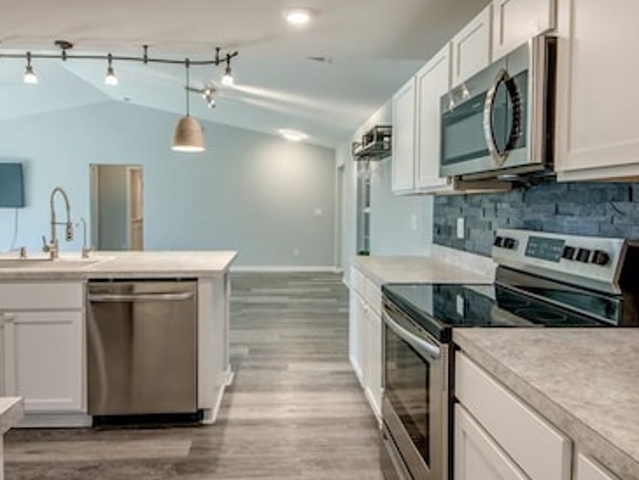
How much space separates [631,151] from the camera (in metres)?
1.09

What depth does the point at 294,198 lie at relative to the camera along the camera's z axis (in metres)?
8.59

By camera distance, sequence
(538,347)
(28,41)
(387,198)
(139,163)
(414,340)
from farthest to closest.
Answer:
(139,163), (387,198), (28,41), (414,340), (538,347)

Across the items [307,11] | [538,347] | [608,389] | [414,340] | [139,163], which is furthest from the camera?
[139,163]

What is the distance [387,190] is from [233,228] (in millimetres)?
4390

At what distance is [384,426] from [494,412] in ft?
3.62

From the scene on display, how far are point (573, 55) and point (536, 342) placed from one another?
31.3 inches

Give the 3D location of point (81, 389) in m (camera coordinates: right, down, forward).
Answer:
(-1.33, 0.83, 2.56)

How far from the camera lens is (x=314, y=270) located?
8.65 metres

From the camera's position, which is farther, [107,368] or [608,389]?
[107,368]

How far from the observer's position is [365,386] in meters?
2.99

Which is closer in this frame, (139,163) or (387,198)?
(387,198)

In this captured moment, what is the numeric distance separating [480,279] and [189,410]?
1.76m

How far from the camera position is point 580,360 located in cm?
116

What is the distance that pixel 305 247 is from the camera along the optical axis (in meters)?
8.67

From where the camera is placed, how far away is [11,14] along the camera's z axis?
90.8 inches

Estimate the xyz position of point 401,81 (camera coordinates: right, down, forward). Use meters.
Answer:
(0.72, -1.41, 4.01)

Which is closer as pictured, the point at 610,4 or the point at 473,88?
the point at 610,4

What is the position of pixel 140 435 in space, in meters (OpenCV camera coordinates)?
(-0.99, 1.07, 2.57)

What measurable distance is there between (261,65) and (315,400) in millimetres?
2850

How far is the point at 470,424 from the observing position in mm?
1330

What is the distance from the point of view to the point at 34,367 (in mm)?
2513

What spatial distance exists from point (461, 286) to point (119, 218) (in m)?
8.30
